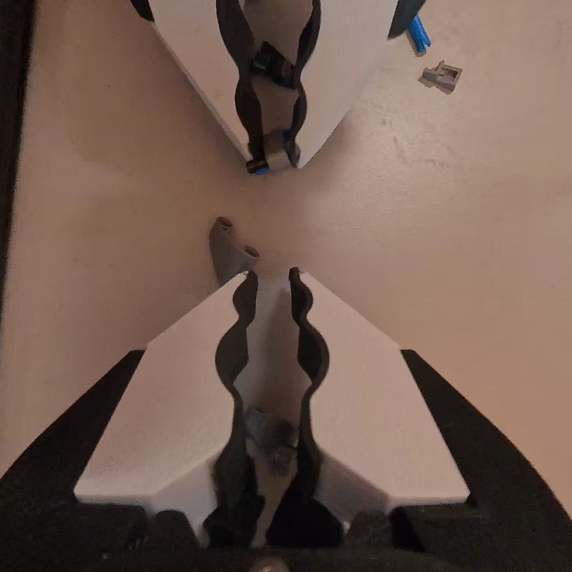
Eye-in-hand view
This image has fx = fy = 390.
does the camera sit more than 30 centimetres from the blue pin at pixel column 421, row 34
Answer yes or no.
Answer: No
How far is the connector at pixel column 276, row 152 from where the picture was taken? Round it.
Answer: Approx. 15 centimetres
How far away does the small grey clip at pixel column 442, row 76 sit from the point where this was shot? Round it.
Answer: Approx. 18 centimetres
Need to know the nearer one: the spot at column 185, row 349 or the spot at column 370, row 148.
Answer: The spot at column 185, row 349
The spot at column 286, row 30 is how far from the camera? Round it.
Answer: Approx. 18 centimetres
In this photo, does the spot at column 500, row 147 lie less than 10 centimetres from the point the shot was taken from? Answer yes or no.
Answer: No
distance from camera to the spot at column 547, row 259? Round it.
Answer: Approx. 17 centimetres
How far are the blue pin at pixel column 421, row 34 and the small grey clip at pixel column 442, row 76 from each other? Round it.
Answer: Approx. 2 centimetres
